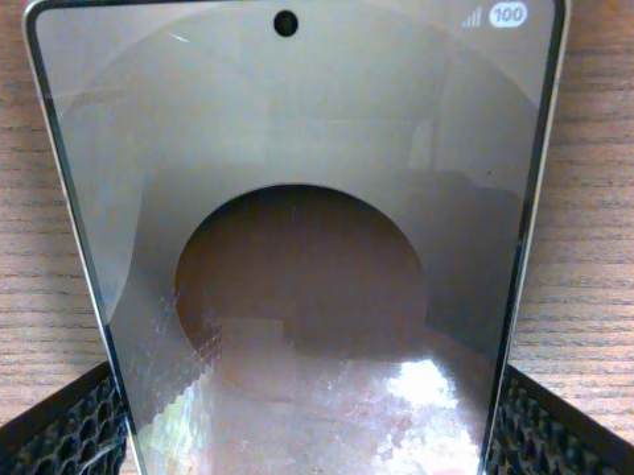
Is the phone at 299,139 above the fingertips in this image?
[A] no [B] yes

[B]

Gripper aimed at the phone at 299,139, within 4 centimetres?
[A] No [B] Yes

[A]

